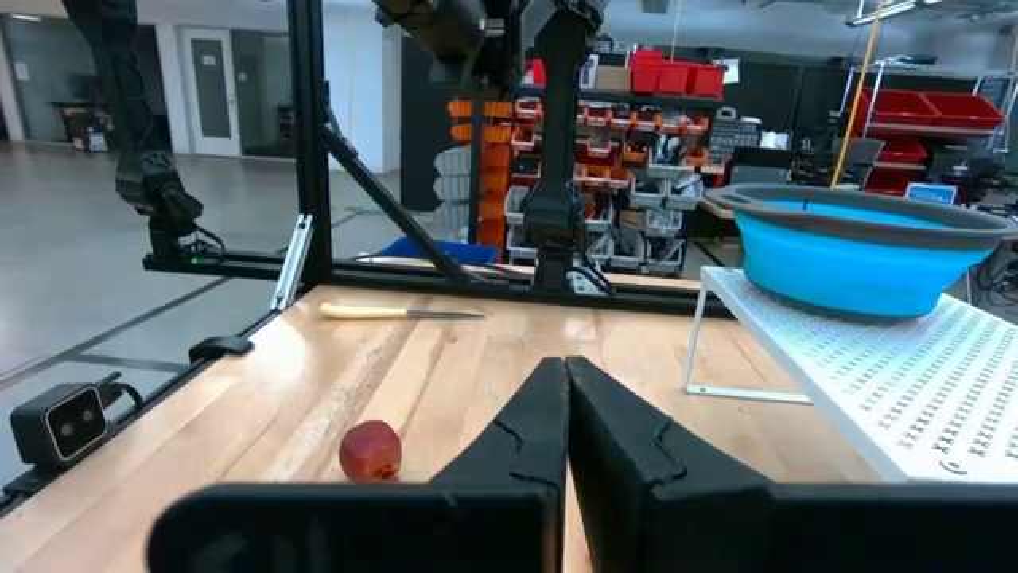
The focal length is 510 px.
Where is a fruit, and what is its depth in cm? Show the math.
Location: (369, 446)
Edge pixels: (339, 452), (401, 452)
Size in the image = 401 − 339 = 62 px
Real size ≈ 4.4 cm
Depth = focal length × real size ÷ size in the image = 510 × 4.4 ÷ 62 = 36.2 cm
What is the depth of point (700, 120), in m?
2.200
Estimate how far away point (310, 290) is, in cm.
76.1
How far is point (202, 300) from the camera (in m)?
2.800
